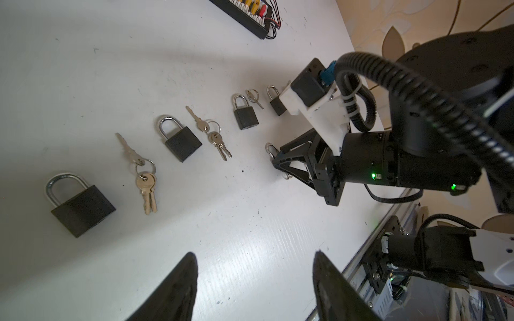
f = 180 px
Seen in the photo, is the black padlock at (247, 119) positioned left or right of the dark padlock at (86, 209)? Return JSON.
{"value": "right"}
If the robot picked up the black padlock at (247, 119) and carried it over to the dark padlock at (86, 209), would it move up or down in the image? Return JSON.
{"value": "down"}
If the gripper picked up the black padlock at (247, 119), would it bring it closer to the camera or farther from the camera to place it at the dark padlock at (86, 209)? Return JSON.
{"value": "closer"}
